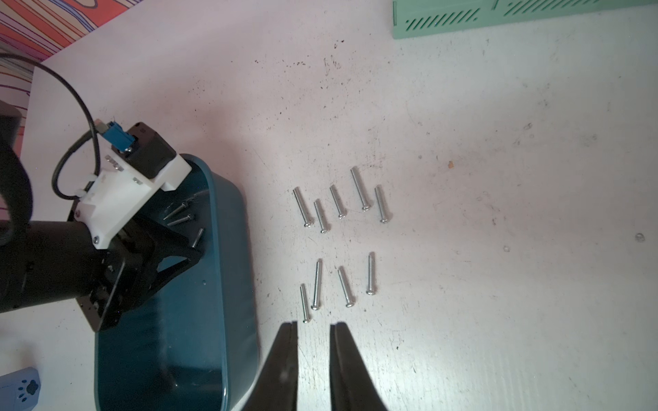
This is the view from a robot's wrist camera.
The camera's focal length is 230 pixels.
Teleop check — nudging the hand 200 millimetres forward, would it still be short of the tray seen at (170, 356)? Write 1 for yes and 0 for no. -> 0
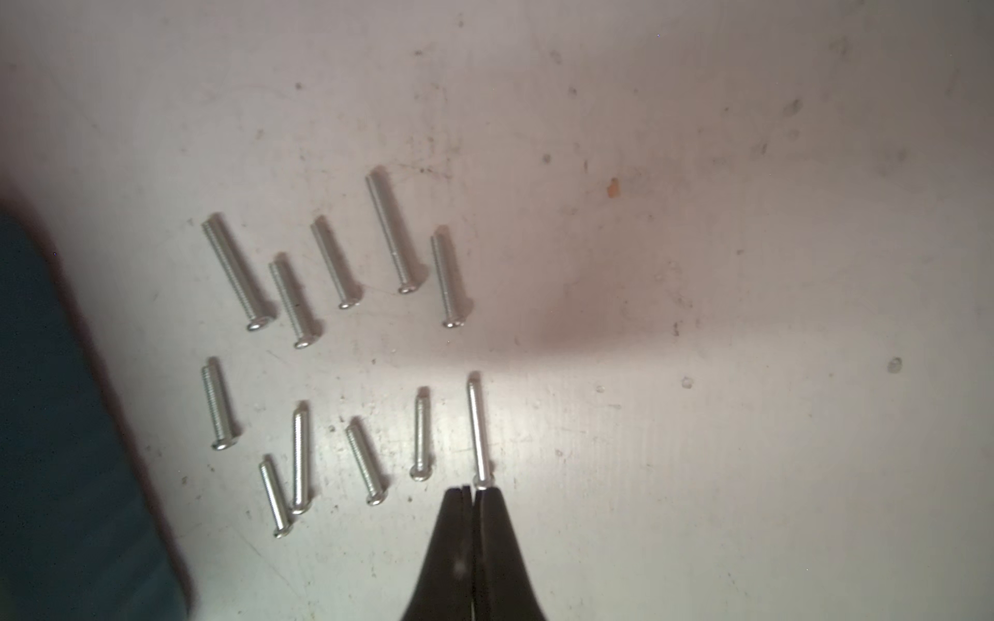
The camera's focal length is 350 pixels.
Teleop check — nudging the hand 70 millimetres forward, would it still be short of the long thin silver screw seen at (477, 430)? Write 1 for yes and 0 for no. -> 0
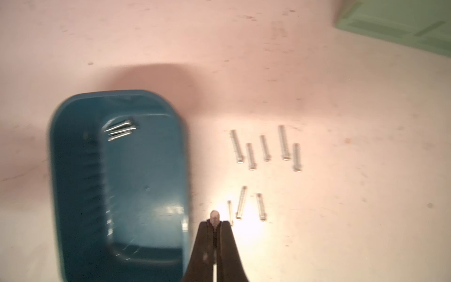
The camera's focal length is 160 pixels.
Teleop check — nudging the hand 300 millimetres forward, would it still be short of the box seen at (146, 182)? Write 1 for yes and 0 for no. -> 0
